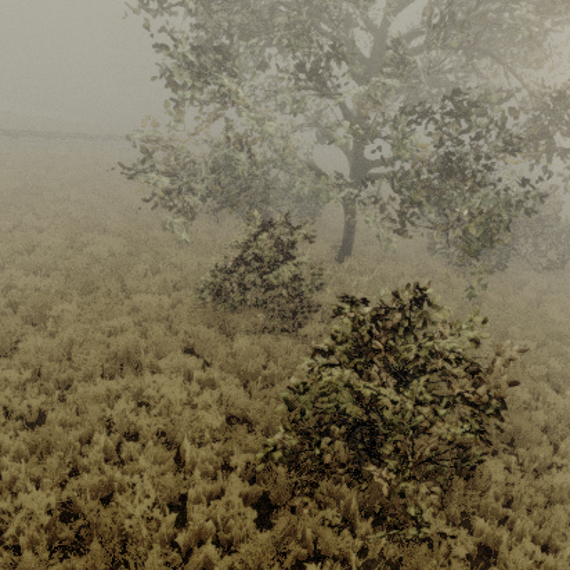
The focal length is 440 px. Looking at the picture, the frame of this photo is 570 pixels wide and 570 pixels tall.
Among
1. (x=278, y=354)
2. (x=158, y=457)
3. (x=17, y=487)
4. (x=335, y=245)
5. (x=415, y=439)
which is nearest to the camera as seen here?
(x=17, y=487)

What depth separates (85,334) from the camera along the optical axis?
9.26m

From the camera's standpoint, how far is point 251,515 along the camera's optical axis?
5695mm

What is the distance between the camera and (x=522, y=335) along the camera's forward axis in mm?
11331

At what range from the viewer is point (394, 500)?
591cm

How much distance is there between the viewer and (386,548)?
5531mm

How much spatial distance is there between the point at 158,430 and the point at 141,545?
2.24 metres

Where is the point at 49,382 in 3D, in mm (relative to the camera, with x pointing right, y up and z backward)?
(-3995, -1690, -8237)

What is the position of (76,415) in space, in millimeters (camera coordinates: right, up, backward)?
(-3280, -2109, -7614)

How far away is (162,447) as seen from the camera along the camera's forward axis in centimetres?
698

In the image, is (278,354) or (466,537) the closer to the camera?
(466,537)

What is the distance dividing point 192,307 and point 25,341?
3.33 meters

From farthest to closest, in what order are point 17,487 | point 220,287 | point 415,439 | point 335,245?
point 335,245, point 220,287, point 415,439, point 17,487

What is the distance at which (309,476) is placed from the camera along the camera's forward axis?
6.10 meters

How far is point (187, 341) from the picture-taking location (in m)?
9.83

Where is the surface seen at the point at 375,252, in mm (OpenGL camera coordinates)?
(3629, 1267, -17021)

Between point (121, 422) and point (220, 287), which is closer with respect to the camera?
point (121, 422)

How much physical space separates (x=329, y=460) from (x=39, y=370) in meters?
6.08

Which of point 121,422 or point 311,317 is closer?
point 121,422

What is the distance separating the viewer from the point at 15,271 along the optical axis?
11.7m
